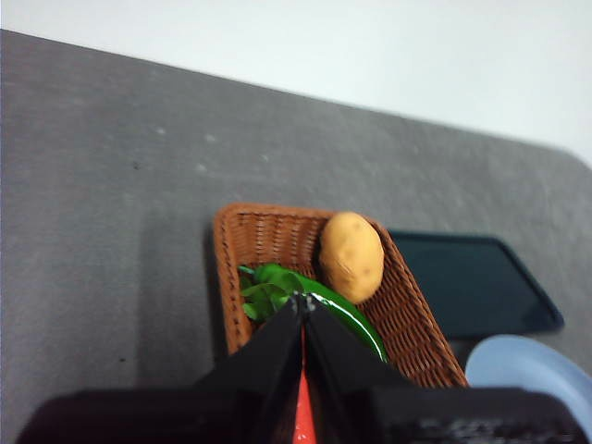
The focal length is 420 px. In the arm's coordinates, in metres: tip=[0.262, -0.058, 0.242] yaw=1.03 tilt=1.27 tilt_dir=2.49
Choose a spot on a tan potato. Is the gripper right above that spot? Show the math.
Tan potato: pixel (352, 253)
Where the gripper would land: below the picture
Offset right in the picture ≈ 0.103 m
Offset up in the picture ≈ 0.218 m
Picture right, in the arm's axes = (cos(yaw), sin(yaw)) = (cos(1.03), sin(1.03)) = (0.515, 0.857)
Picture up, in the arm's axes = (-sin(yaw), cos(yaw)) = (-0.857, 0.515)
Move = offset right × picture right + offset up × picture up = 0.103 × (0.515, 0.857) + 0.218 × (-0.857, 0.515) = (-0.134, 0.201) m
New position = tip + move = (0.262, -0.058) + (-0.134, 0.201) = (0.128, 0.143) m
Distance to move = √((-0.134)² + 0.201²) = 0.242 m
Lined up (within 0.02 m)? 0.242 ≥ 0.02, so no
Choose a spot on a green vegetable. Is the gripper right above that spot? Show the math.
Green vegetable: pixel (276, 281)
Where the gripper would land: below the picture
Offset right in the picture ≈ 0.032 m
Offset up in the picture ≈ 0.176 m
Picture right, in the arm's axes = (cos(yaw), sin(yaw)) = (cos(1.03), sin(1.03)) = (0.515, 0.857)
Picture up, in the arm's axes = (-sin(yaw), cos(yaw)) = (-0.857, 0.515)
Move = offset right × picture right + offset up × picture up = 0.032 × (0.515, 0.857) + 0.176 × (-0.857, 0.515) = (-0.134, 0.118) m
New position = tip + move = (0.262, -0.058) + (-0.134, 0.118) = (0.128, 0.060) m
Distance to move = √((-0.134)² + 0.118²) = 0.179 m
Lined up (within 0.02 m)? 0.179 ≥ 0.02, so no
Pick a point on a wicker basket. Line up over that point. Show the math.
Wicker basket: pixel (255, 235)
Where the gripper would land: below the picture
Offset right in the picture ≈ 0.012 m
Offset up in the picture ≈ 0.246 m
Picture right, in the arm's axes = (cos(yaw), sin(yaw)) = (cos(1.03), sin(1.03)) = (0.515, 0.857)
Picture up, in the arm's axes = (-sin(yaw), cos(yaw)) = (-0.857, 0.515)
Move = offset right × picture right + offset up × picture up = 0.012 × (0.515, 0.857) + 0.246 × (-0.857, 0.515) = (-0.205, 0.137) m
New position = tip + move = (0.262, -0.058) + (-0.205, 0.137) = (0.057, 0.079) m
Distance to move = √((-0.205)² + 0.137²) = 0.247 m
Already lined up (within 0.02 m)? 0.247 ≥ 0.02, so no
